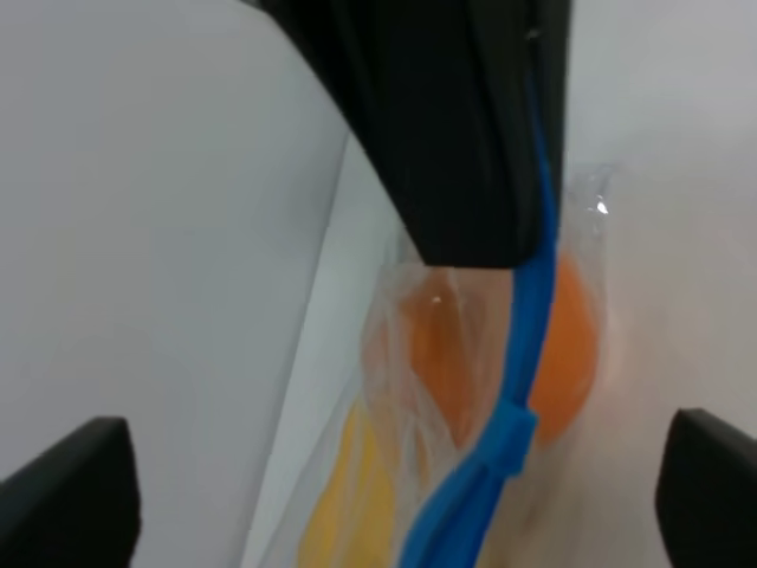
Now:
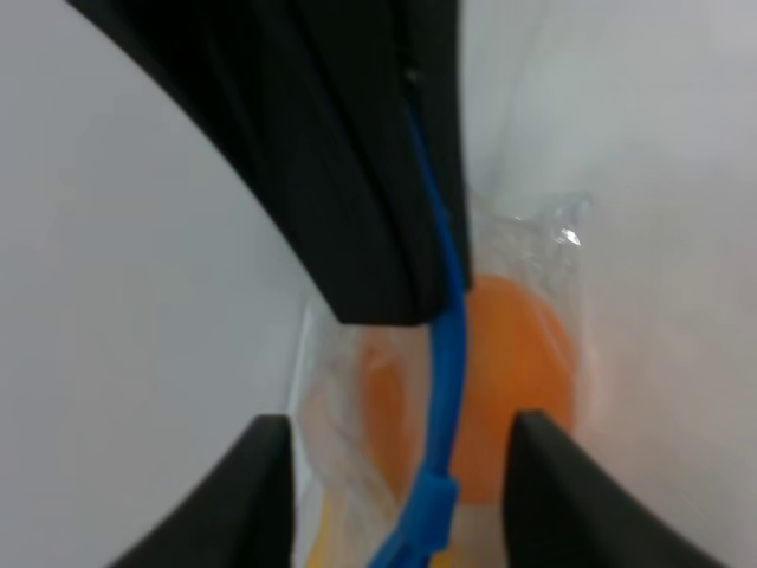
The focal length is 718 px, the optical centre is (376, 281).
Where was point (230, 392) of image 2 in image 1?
[239, 333]
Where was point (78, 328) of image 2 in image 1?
[95, 259]
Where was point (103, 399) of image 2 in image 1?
[116, 331]
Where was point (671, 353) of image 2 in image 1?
[691, 325]
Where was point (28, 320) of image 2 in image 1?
[46, 246]
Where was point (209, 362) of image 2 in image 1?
[221, 303]
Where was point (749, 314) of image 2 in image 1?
out of view
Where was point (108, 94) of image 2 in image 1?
[135, 23]
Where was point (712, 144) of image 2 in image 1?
[751, 124]
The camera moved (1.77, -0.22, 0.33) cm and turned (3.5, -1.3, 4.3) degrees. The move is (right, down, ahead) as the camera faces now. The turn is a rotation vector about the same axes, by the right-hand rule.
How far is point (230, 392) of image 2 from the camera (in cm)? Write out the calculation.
Same point in image 1: (239, 333)
Lens distortion: small
With the camera's turn undone = (239, 333) rotated by (-3.5, 1.3, -4.3) degrees = (261, 387)
Disparity in x = 261 - 230 = 31 px
Pixels from centre = 261 - 376 = -115 px
Depth = (focal length * move right - pixels from centre * move ahead) / disparity = (718 * 1.77 - (-115) * 0.33) / 31 = (1270.86 - (-37.95)) / 31 = 1308.81 / 31 = 42.2 cm
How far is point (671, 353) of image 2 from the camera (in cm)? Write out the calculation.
Same point in image 1: (691, 325)
Lens distortion: small
With the camera's turn undone = (691, 325) rotated by (-3.5, 1.3, -4.3) degrees = (716, 345)
Disparity in x = 716 - 671 = 45 px
Pixels from centre = 716 - 376 = 340 px
Depth = (focal length * move right - pixels from centre * move ahead) / disparity = (718 * 1.77 - 340 * 0.33) / 45 = (1270.86 - 112.2) / 45 = 1158.66 / 45 = 25.7 cm
